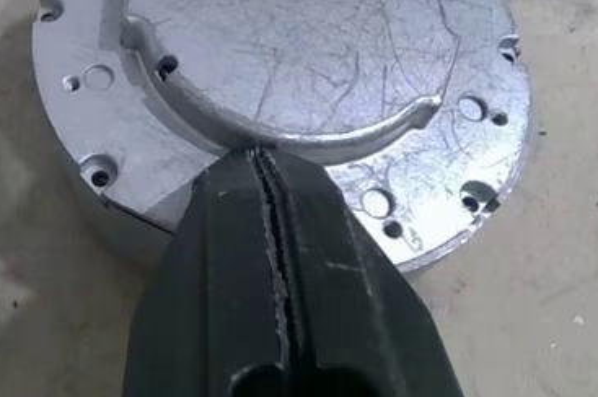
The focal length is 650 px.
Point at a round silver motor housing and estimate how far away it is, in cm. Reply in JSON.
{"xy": [238, 7], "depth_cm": 11.0}
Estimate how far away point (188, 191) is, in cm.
10.0
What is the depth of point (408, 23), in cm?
11.2
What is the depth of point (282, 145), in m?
0.099
